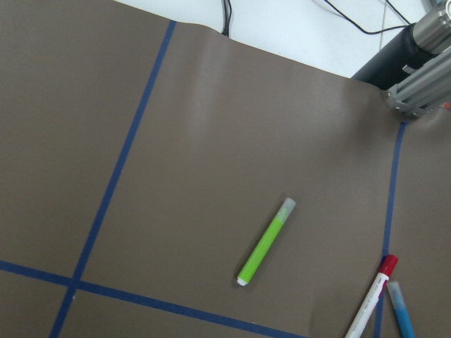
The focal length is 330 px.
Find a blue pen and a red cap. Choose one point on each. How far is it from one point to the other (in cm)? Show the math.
Blue pen: pixel (404, 323), depth ≈ 44.3 cm
Red cap: pixel (390, 260), depth ≈ 46.2 cm
Difference across the image ≈ 8.1 cm
Depth difference = 46.2 - 44.3 = 1.9 cm
Distance = √(difference across the image² + depth difference²) = √(8.1² + 1.9²) = 8.3 cm
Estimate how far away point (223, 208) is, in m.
0.45
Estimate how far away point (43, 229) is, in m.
0.40
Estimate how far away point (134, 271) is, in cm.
40.9
